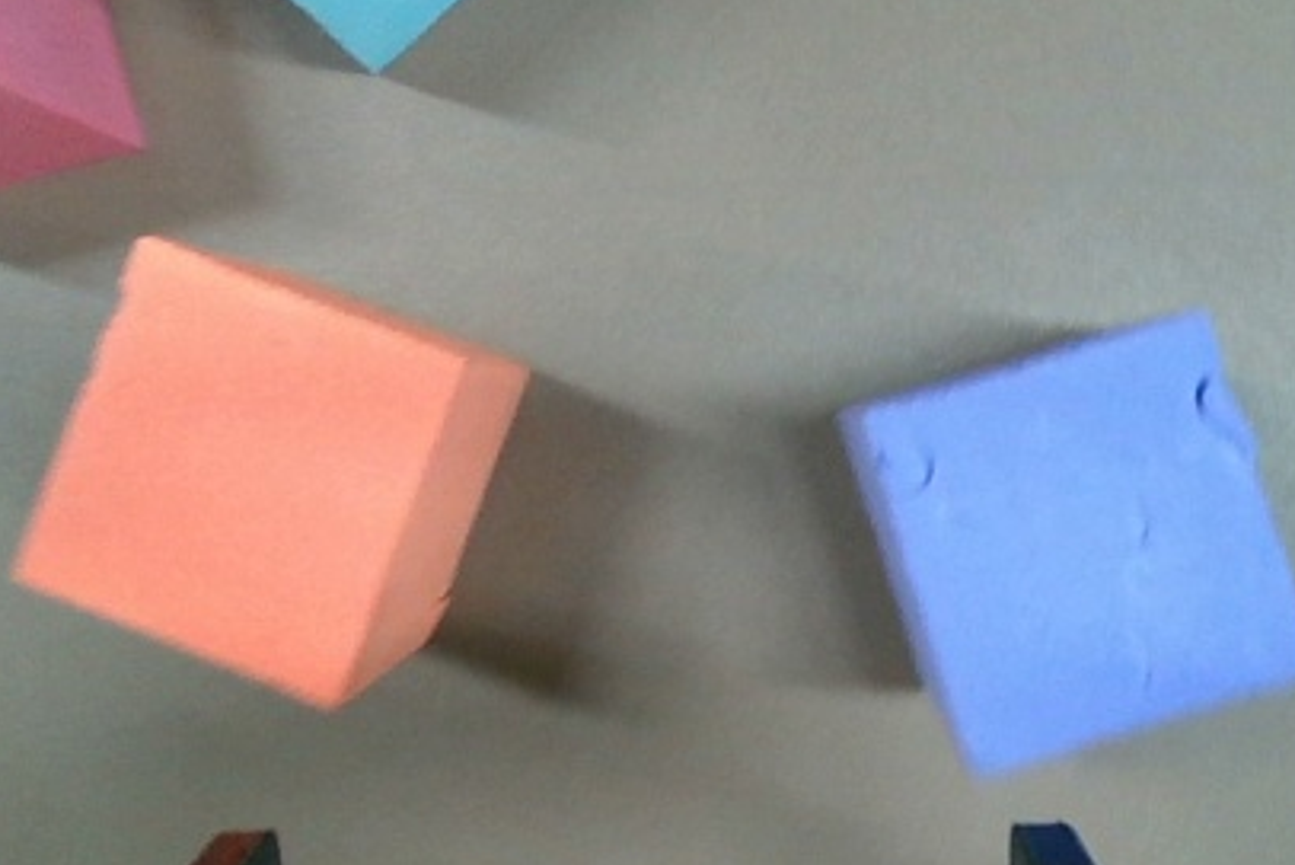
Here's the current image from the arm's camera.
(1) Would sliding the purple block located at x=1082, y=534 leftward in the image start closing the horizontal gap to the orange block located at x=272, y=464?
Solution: Yes
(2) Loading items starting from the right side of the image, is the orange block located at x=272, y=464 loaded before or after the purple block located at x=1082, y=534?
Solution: After
